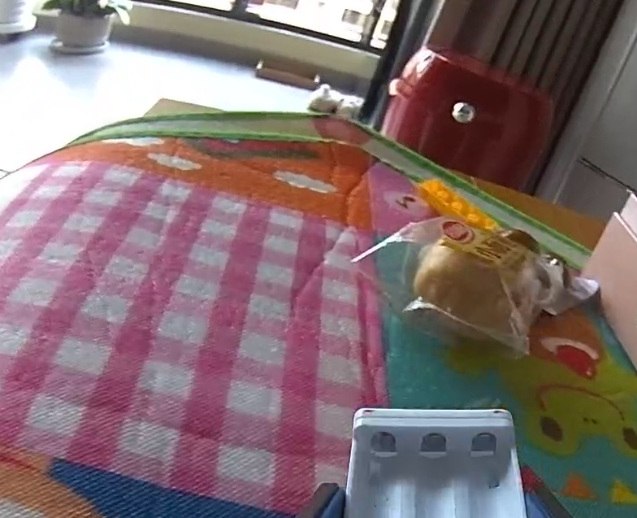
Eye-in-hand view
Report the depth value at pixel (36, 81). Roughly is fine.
I'd say 2.1 meters.
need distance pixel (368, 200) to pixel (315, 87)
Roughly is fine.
Best guess: 2.4 meters.
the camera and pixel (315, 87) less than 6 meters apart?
Yes.
